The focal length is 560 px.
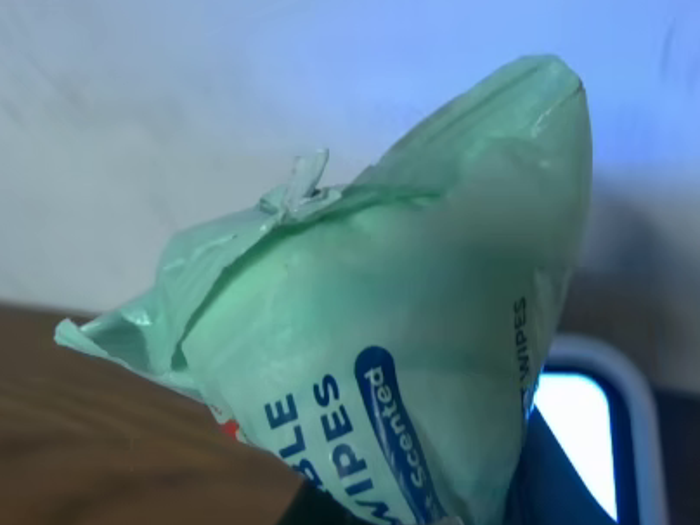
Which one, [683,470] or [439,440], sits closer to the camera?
[439,440]

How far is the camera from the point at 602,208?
0.564 feet

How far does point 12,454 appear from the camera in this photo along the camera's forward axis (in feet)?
1.007

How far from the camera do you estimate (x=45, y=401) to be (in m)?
0.325

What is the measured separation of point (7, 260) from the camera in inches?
12.82

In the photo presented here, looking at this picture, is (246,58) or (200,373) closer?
(200,373)

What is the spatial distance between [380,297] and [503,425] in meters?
0.021

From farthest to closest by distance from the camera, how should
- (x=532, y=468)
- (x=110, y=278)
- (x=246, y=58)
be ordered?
(x=110, y=278), (x=246, y=58), (x=532, y=468)

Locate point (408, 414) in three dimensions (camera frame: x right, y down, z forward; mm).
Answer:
(6, 17, 61)

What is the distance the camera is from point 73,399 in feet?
1.055

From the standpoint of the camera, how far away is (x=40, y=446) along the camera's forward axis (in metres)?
0.307

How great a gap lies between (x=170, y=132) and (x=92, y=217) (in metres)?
0.079

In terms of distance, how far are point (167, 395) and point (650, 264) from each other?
0.244 metres

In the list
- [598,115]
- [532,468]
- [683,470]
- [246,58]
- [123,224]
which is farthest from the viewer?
[123,224]

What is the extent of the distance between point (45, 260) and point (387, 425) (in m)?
0.295

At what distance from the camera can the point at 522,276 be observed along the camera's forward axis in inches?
2.69

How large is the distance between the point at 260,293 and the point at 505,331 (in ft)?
0.095

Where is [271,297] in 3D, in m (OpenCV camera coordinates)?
(-0.009, 0.004, 0.065)

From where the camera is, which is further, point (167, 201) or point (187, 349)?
point (167, 201)

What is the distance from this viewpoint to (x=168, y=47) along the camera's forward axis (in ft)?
0.582

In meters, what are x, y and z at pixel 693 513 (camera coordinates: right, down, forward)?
(0.136, 0.100, 0.208)

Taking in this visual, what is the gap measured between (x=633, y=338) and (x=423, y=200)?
0.614ft

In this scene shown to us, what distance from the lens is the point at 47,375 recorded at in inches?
13.29
